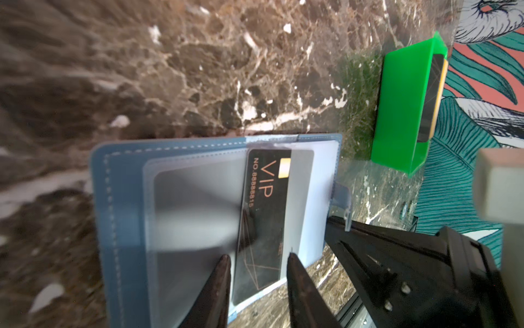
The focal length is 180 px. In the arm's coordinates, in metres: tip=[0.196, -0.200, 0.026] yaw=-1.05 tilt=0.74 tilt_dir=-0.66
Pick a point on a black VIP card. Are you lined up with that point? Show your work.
Black VIP card: at (261, 235)
Where the gripper would land if lowered vertically: (242, 253)
Gap right in the picture ≈ 0.013 m
Gap up in the picture ≈ 0.005 m
Picture right, in the arm's axes = (cos(yaw), sin(yaw)) = (cos(-1.05), sin(-1.05)) = (0.498, -0.867)
Picture up, in the arm's axes = (-sin(yaw), cos(yaw)) = (0.867, 0.498)
Move = gap right × picture right + gap up × picture up = 0.013 × (0.498, -0.867) + 0.005 × (0.867, 0.498) = (0.011, -0.009) m
New position = tip + move = (0.196, -0.200) + (0.011, -0.009) = (0.207, -0.209) m
Distance to move = √(0.011² + (-0.009)²) = 0.014 m
Lined up (within 0.02 m)? 0.014 < 0.02, so yes
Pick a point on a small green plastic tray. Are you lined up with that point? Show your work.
Small green plastic tray: at (397, 152)
Where the gripper would land if lowered vertically: (242, 253)
Gap right in the picture ≈ 0.187 m
Gap up in the picture ≈ 0.035 m
Picture right, in the arm's axes = (cos(yaw), sin(yaw)) = (cos(-1.05), sin(-1.05)) = (0.498, -0.867)
Picture up, in the arm's axes = (-sin(yaw), cos(yaw)) = (0.867, 0.498)
Move = gap right × picture right + gap up × picture up = 0.187 × (0.498, -0.867) + 0.035 × (0.867, 0.498) = (0.123, -0.145) m
New position = tip + move = (0.196, -0.200) + (0.123, -0.145) = (0.319, -0.345) m
Distance to move = √(0.123² + (-0.145)²) = 0.190 m
Lined up (within 0.02 m)? 0.190 ≥ 0.02, so no
